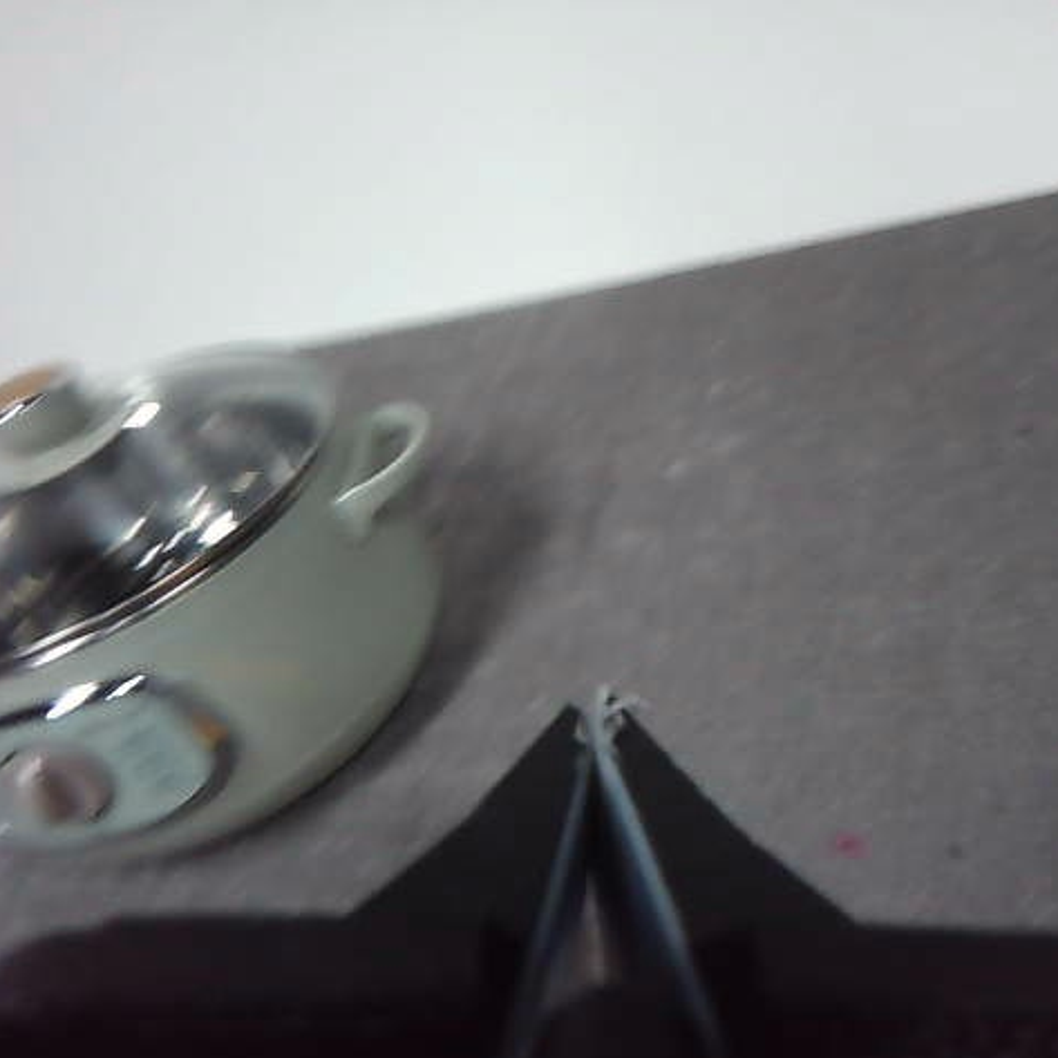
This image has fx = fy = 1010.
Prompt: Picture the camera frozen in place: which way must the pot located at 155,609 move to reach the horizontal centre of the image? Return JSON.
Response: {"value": "right"}

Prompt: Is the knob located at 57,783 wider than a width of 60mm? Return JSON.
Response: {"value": false}

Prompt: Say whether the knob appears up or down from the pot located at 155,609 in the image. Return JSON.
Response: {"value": "down"}

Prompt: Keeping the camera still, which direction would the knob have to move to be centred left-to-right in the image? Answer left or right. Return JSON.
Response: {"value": "right"}

